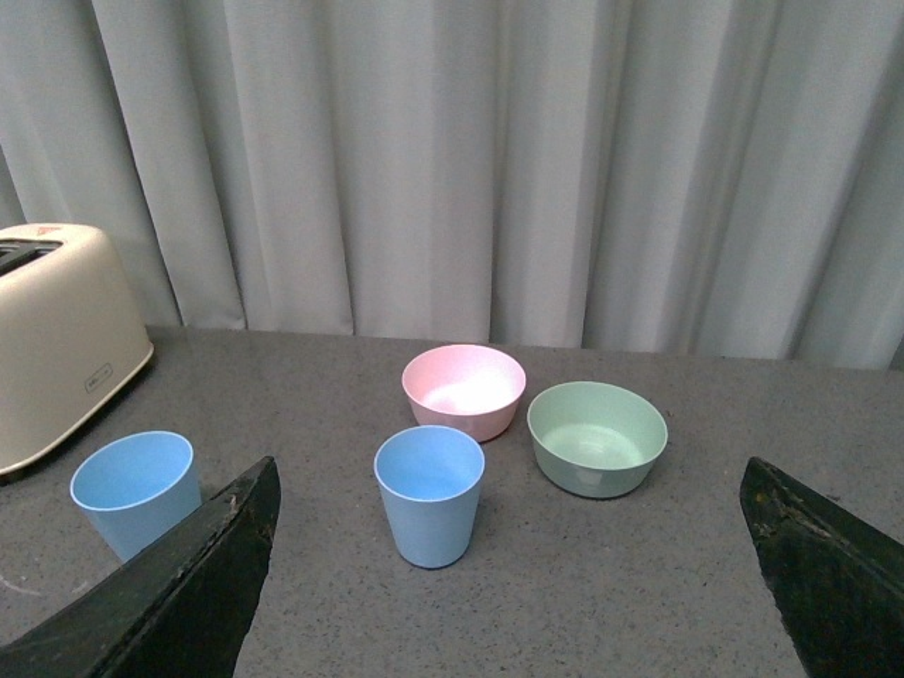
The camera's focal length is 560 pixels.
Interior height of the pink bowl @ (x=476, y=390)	4 cm
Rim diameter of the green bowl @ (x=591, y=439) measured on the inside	11 cm
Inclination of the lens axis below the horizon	30 deg
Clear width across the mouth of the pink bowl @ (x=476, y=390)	11 cm
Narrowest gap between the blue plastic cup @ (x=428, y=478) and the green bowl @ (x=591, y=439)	7 cm
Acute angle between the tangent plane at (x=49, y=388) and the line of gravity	1 deg
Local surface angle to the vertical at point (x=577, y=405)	19 deg
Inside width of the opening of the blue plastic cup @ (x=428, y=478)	7 cm
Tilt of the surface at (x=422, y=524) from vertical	7 deg
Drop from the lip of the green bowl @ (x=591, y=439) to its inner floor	4 cm
